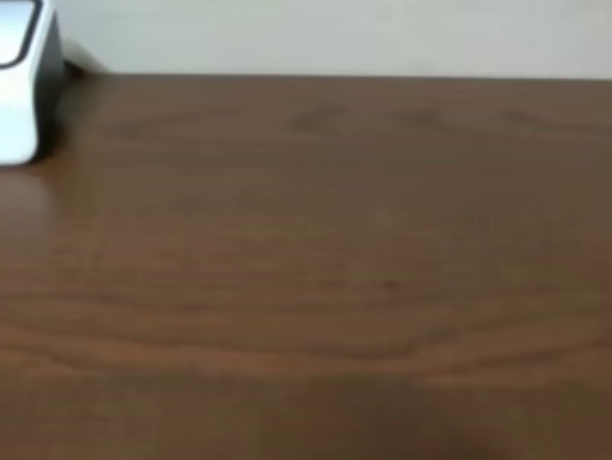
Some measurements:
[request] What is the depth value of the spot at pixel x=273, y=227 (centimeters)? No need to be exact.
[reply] 42cm.
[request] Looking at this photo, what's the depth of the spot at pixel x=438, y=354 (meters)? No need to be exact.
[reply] 0.34m.
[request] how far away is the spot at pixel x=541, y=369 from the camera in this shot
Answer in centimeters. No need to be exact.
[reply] 33cm.
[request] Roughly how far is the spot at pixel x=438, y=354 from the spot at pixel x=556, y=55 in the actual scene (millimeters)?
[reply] 363mm.
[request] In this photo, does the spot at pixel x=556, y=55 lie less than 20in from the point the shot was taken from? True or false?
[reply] False.
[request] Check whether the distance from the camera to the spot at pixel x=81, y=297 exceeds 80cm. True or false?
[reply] False.
